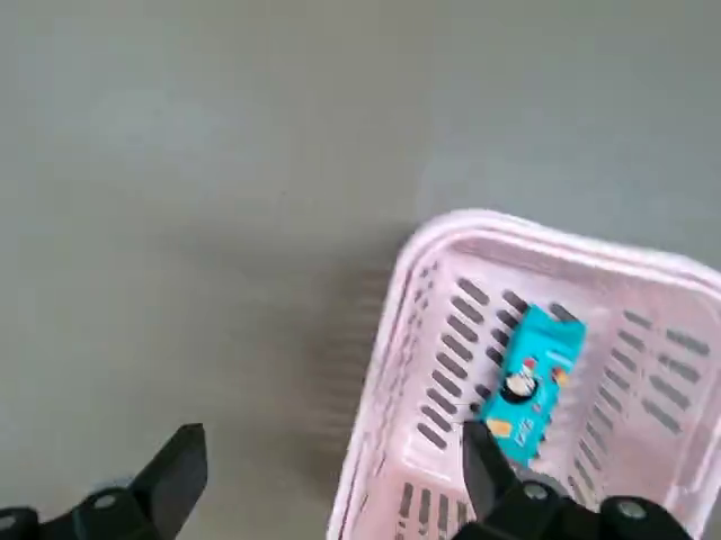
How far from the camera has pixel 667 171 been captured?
0.355 m

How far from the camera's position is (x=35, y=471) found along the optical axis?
521mm

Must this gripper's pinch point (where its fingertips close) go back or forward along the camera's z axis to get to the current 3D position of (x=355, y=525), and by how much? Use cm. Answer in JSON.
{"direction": "forward", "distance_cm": 14.9}

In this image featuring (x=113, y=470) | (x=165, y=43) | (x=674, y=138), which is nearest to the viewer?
(x=674, y=138)

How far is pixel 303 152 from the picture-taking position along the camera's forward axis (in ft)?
1.367

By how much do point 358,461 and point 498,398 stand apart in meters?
0.148

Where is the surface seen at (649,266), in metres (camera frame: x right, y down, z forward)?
(0.151, -0.003, 0.228)

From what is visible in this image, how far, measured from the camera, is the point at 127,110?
44.9cm

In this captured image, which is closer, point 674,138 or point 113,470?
point 674,138

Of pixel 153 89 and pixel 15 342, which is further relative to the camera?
pixel 15 342

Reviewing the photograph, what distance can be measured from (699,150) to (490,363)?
0.801 ft

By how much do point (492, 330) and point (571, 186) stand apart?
14.2cm

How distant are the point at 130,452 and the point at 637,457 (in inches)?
19.57

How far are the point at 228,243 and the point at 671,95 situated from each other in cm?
41.3

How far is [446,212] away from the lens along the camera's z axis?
1.296ft

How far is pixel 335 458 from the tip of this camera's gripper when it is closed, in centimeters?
31.6

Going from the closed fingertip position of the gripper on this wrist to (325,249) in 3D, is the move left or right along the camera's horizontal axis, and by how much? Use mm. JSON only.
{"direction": "left", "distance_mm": 27}

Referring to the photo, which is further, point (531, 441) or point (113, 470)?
point (113, 470)

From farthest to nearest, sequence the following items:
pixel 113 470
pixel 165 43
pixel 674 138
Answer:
pixel 113 470 → pixel 165 43 → pixel 674 138

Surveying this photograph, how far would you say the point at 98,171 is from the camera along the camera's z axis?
46.3 cm

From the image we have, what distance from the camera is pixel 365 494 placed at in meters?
0.324

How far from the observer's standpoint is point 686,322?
268 millimetres

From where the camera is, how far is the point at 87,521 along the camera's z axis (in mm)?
89

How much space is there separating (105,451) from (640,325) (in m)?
0.559

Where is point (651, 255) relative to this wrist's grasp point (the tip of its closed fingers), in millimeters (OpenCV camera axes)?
(161, -63, 72)

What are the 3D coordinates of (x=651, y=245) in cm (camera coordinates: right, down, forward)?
(24.3, -2.2, 36.3)

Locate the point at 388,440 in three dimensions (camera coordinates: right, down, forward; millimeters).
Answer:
(24, 155, 399)
